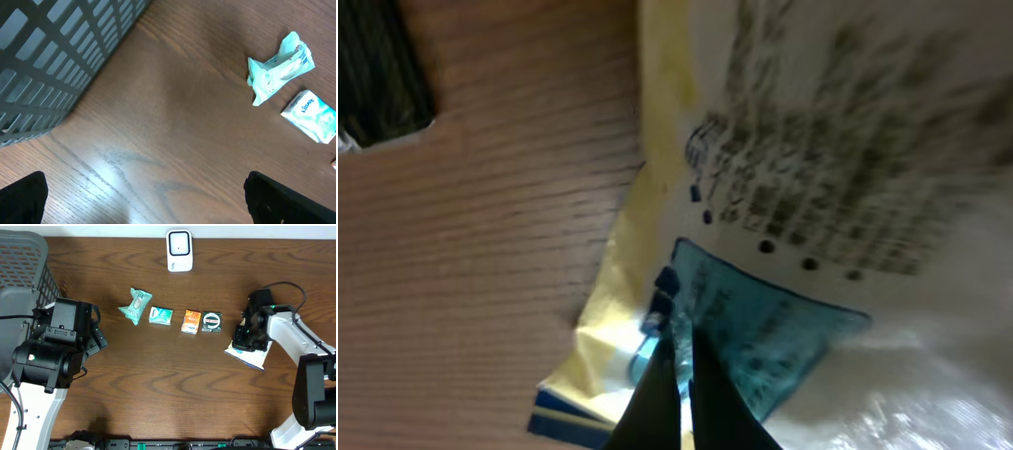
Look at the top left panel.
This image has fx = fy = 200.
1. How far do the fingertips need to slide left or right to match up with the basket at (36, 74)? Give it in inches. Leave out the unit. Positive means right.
-3.5
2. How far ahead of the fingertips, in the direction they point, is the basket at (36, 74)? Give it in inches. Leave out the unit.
3.8
